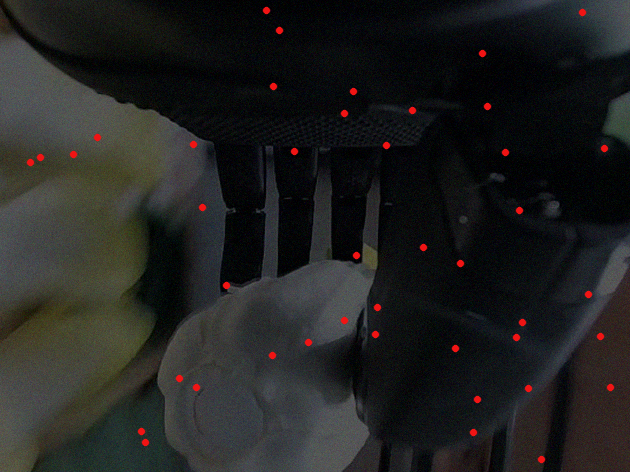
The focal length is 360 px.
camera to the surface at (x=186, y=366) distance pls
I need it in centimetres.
10 cm.
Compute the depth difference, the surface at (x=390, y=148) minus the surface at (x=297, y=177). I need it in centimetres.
-4 cm.
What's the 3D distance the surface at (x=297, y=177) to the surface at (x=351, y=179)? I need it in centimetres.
3 cm.
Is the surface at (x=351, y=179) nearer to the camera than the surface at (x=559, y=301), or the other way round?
The surface at (x=559, y=301).
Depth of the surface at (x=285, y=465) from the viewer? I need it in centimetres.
9 cm.
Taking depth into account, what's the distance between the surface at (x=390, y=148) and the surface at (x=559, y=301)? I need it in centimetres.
8 cm.
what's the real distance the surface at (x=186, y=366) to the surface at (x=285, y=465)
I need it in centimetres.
4 cm.
